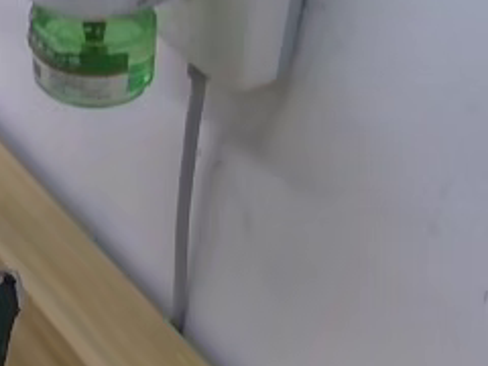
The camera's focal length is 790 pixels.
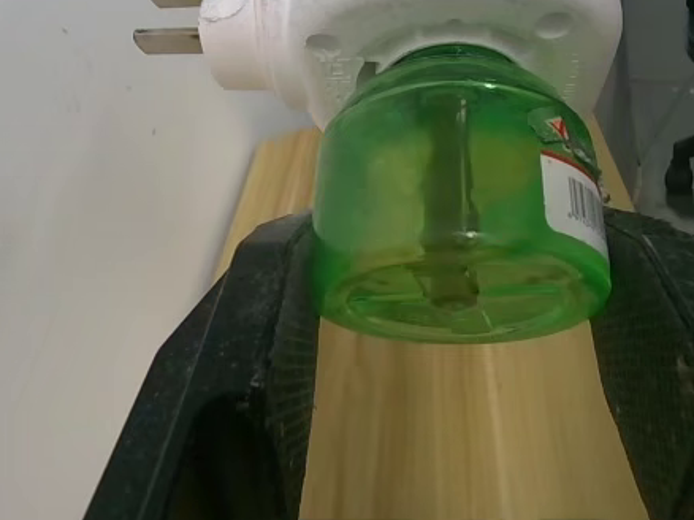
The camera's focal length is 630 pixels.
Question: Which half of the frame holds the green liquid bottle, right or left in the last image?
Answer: right

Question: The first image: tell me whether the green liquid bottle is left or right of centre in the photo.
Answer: left

